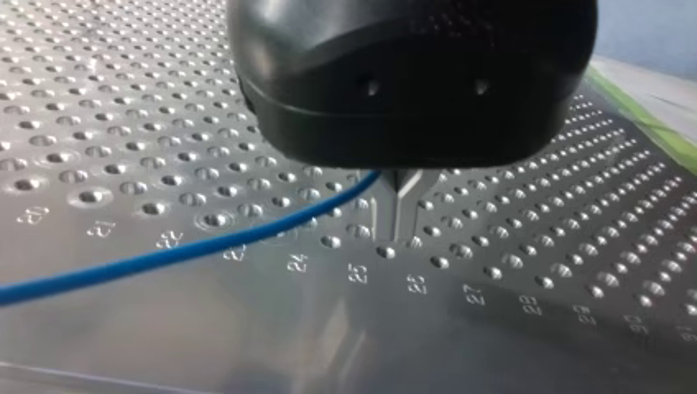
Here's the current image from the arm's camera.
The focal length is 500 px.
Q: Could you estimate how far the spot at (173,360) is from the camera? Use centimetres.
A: That's 11.8cm.
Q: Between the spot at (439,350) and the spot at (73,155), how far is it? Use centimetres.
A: Straight line: 14.6cm.
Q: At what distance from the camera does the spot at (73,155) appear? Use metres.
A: 0.183m or so.
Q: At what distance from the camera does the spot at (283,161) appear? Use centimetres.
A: Maybe 21.6cm.
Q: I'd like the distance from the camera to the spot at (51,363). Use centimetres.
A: Around 11.0cm.
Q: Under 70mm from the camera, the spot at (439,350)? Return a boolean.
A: false
